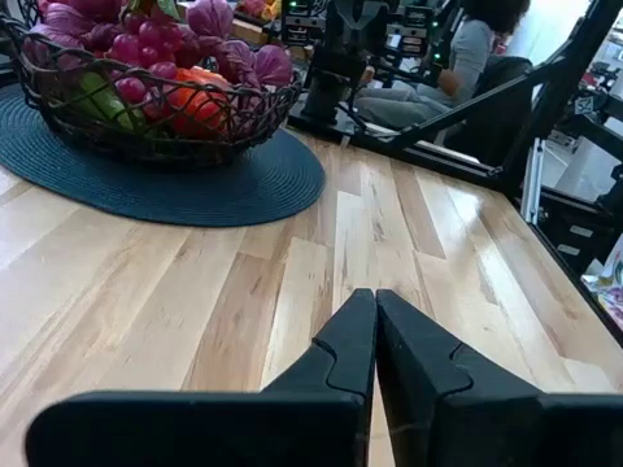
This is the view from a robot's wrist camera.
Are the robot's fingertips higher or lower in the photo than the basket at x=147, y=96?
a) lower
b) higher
a)
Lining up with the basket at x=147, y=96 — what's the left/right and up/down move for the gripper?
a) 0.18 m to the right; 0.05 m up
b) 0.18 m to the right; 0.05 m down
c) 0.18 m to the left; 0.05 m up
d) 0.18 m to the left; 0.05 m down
c)
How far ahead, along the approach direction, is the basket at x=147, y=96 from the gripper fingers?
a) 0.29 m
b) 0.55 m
a)
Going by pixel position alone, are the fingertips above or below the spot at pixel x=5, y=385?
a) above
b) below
a)
